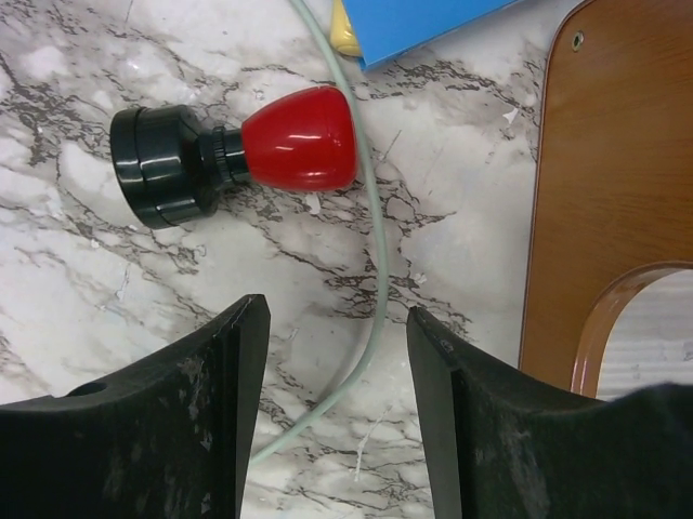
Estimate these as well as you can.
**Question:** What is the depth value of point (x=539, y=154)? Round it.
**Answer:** 17cm

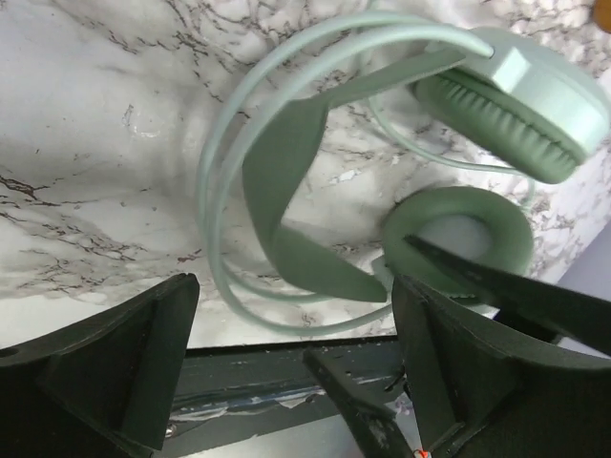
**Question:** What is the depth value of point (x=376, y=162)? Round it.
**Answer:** 26cm

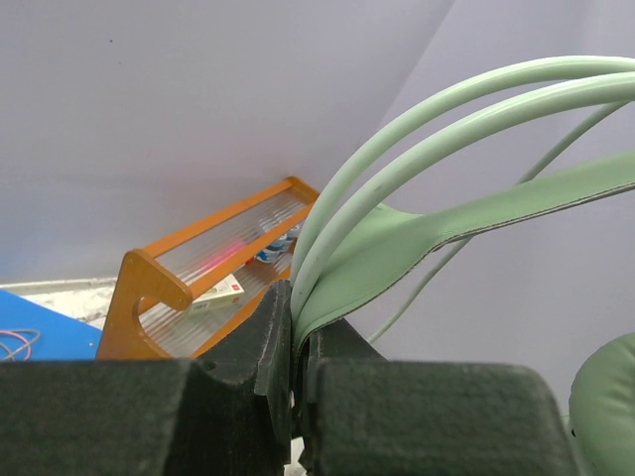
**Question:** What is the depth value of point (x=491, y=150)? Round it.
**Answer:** 80cm

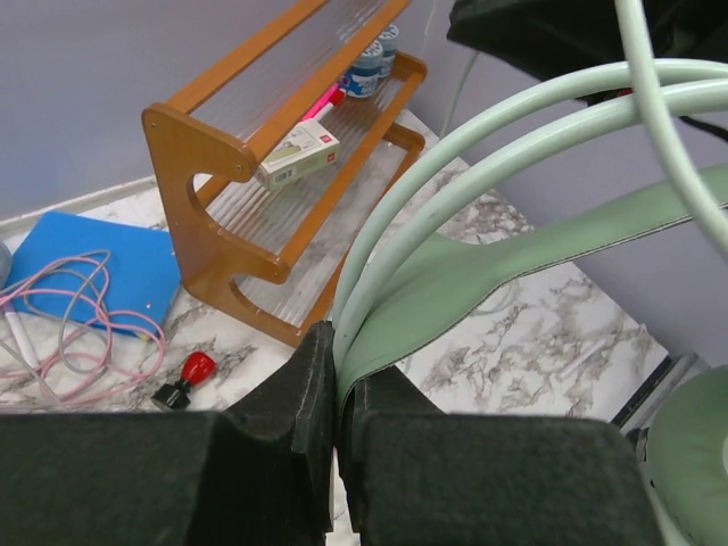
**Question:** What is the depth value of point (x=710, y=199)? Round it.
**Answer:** 9cm

